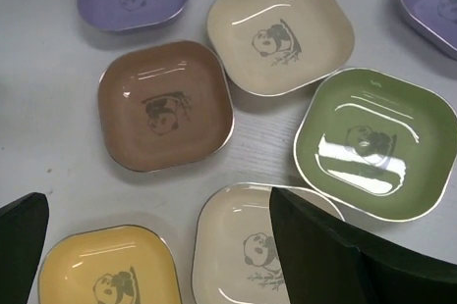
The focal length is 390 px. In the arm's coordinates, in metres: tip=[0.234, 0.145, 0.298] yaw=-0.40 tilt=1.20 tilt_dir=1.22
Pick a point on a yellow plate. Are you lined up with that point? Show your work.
Yellow plate: pixel (109, 298)
Going straight down, the gripper lands at: (207, 248)
Offset right in the image ≈ -0.103 m
Offset up in the image ≈ -0.049 m
Image right, in the arm's axes = (cos(yaw), sin(yaw)) = (cos(-0.40), sin(-0.40)) = (0.921, -0.389)
Image up, in the arm's axes = (-sin(yaw), cos(yaw)) = (0.389, 0.921)
Move = offset right * image right + offset up * image up = -0.103 * (0.921, -0.389) + (-0.049) * (0.389, 0.921) = (-0.114, -0.005) m
Goal = tip + move = (0.234, 0.145) + (-0.114, -0.005) = (0.120, 0.140) m
Distance to move = sqrt((-0.114)^2 + (-0.005)^2) = 0.114 m
Lined up (within 0.02 m)? 0.114 >= 0.02, so no
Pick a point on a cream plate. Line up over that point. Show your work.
Cream plate: pixel (239, 285)
Going straight down, the gripper lands at: (207, 248)
Offset right in the image ≈ 0.030 m
Offset up in the image ≈ -0.037 m
Image right, in the arm's axes = (cos(yaw), sin(yaw)) = (cos(-0.40), sin(-0.40)) = (0.921, -0.389)
Image up, in the arm's axes = (-sin(yaw), cos(yaw)) = (0.389, 0.921)
Move = offset right * image right + offset up * image up = 0.030 * (0.921, -0.389) + (-0.037) * (0.389, 0.921) = (0.013, -0.046) m
Goal = tip + move = (0.234, 0.145) + (0.013, -0.046) = (0.247, 0.099) m
Distance to move = sqrt(0.013^2 + (-0.046)^2) = 0.048 m
Lined up to begin with (within 0.02 m)? 0.048 >= 0.02, so no
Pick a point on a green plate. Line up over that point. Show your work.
Green plate: pixel (378, 140)
Going straight down, the gripper lands at: (207, 248)
Offset right in the image ≈ 0.187 m
Offset up in the image ≈ 0.105 m
Image right, in the arm's axes = (cos(yaw), sin(yaw)) = (cos(-0.40), sin(-0.40)) = (0.921, -0.389)
Image up, in the arm's axes = (-sin(yaw), cos(yaw)) = (0.389, 0.921)
Move = offset right * image right + offset up * image up = 0.187 * (0.921, -0.389) + 0.105 * (0.389, 0.921) = (0.213, 0.024) m
Goal = tip + move = (0.234, 0.145) + (0.213, 0.024) = (0.447, 0.169) m
Distance to move = sqrt(0.213^2 + 0.024^2) = 0.214 m
Lined up to begin with (within 0.02 m)? 0.214 >= 0.02, so no
